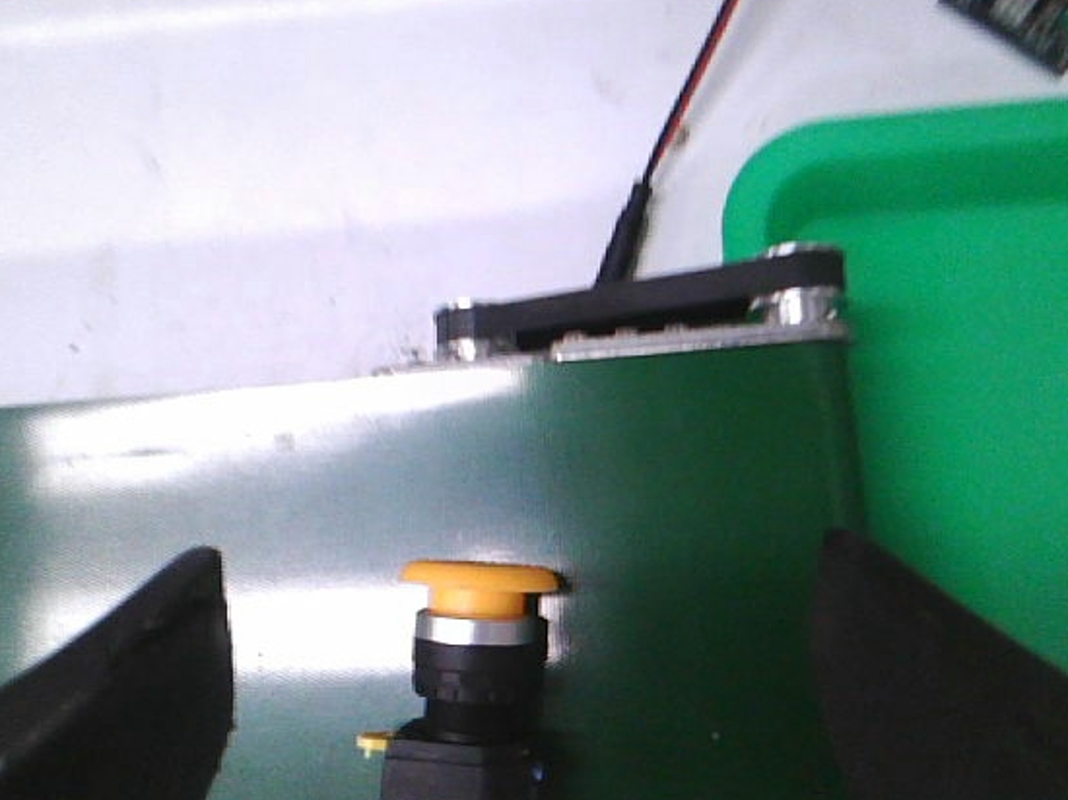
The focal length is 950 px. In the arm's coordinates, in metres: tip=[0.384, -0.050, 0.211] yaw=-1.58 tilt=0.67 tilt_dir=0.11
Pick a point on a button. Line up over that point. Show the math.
Button: at (478, 676)
Going straight down, the gripper lands at: (588, 636)
Gap right in the image ≈ -0.024 m
Gap up in the image ≈ -0.009 m
Image right, in the arm's axes = (cos(yaw), sin(yaw)) = (cos(-1.58), sin(-1.58)) = (-0.009, -1.000)
Image up, in the arm's axes = (-sin(yaw), cos(yaw)) = (1.000, -0.009)
Move = gap right × image right + gap up × image up = -0.024 × (-0.009, -1.000) + (-0.009) × (1.000, -0.009) = (-0.009, 0.024) m
Target = tip + move = (0.384, -0.050) + (-0.009, 0.024) = (0.375, -0.026) m
Length of the move = √((-0.009)² + 0.024²) = 0.026 m
Already lined up (within 0.02 m)? 0.026 ≥ 0.02, so no
